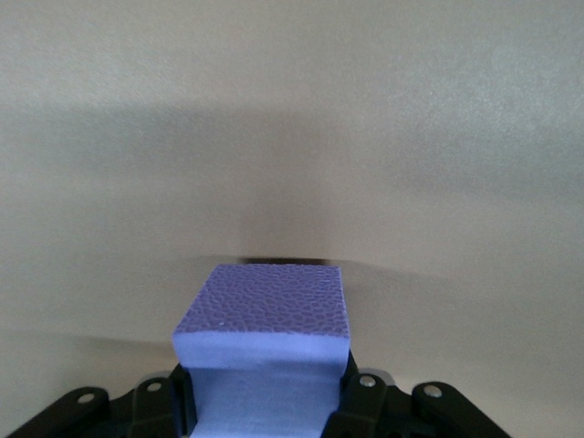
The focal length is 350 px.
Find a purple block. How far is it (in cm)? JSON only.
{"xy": [260, 339], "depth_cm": 11.1}
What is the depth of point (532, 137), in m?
0.160
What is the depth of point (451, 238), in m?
0.175
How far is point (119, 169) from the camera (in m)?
0.179
